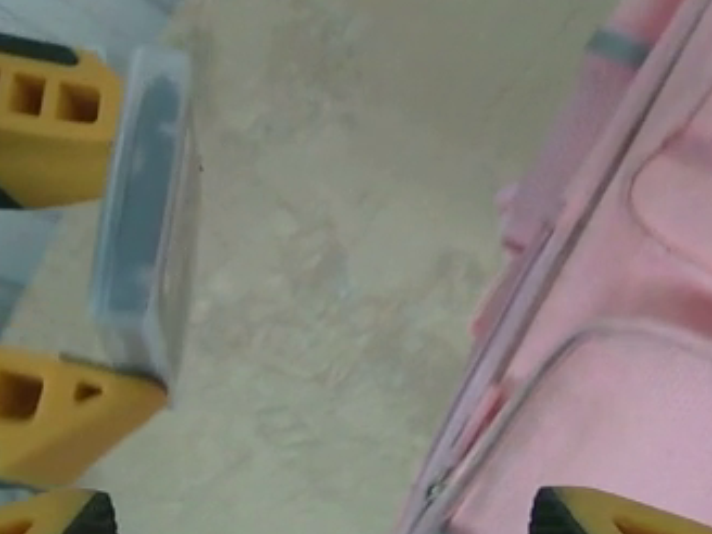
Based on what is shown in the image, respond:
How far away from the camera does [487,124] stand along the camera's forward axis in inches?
16.60

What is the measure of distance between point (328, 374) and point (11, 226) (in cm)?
40.4

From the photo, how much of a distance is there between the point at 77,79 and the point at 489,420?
0.160 metres

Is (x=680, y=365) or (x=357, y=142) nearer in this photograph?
(x=680, y=365)

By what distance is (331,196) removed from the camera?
1.578ft

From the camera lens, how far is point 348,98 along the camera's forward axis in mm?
499

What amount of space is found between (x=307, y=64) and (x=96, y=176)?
1.168 ft

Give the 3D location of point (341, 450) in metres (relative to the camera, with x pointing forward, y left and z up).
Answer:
(0.416, 0.007, -0.088)

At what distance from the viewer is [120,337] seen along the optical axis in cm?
15.6

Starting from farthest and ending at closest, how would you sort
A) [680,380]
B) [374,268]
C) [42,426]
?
[374,268], [680,380], [42,426]

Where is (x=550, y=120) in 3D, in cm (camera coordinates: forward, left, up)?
(39.7, -9.1, 6.9)

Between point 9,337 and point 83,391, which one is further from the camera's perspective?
point 9,337

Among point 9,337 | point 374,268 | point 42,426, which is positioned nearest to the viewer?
point 42,426

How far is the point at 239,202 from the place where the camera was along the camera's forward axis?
0.536m

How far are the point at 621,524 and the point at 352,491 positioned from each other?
0.331m

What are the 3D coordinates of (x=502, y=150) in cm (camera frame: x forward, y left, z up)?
(41.0, -7.0, 5.6)

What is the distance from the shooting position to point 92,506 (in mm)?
86

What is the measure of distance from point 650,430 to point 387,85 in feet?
0.979

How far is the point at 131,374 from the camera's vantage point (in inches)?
6.80

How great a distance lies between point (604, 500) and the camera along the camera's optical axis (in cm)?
8.9

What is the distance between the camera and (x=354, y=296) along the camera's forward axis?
1.458 ft

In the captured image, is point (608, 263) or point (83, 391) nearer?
point (83, 391)
